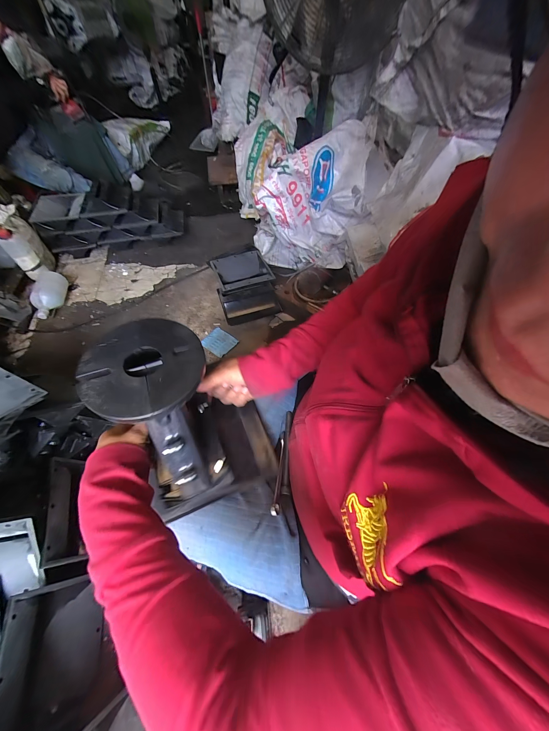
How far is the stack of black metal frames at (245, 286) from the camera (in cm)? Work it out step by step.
Endpoints: (236, 252), (255, 320)
Physical span ≈ 31.9 cm
Apparent span = √((255 - 236)² + (320 - 252)²) = 71 px
Focal length ≈ 250 px
Depth = focal length × physical span / apparent span = 250 × 31.9 / 71 = 112.3 cm
